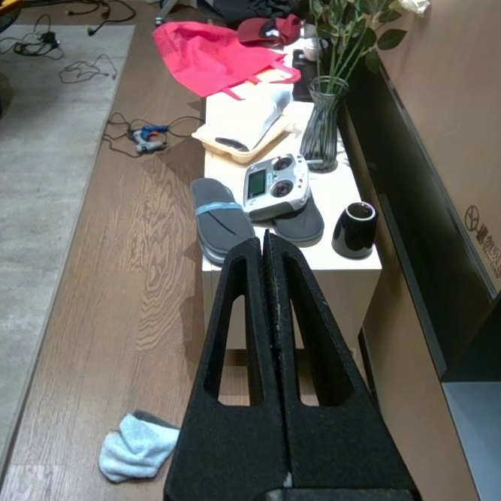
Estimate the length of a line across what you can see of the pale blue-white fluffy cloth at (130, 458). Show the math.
Real size ≈ 17.4 cm
Edges: (117, 482), (154, 415)
Size in the image = sqrt((154 - 117)^2 + (482 - 415)^2) = 77 px
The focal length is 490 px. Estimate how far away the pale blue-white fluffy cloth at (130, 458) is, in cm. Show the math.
Distance = focal length * real size / size in the image = 490 * 17.4 / 77 = 110.7 cm
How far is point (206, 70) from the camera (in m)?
1.593
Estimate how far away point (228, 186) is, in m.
1.175
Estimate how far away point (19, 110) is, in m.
2.200
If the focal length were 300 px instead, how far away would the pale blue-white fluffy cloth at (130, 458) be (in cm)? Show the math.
Distance = focal length * real size / size in the image = 300 * 17.4 / 77 = 67.8 cm
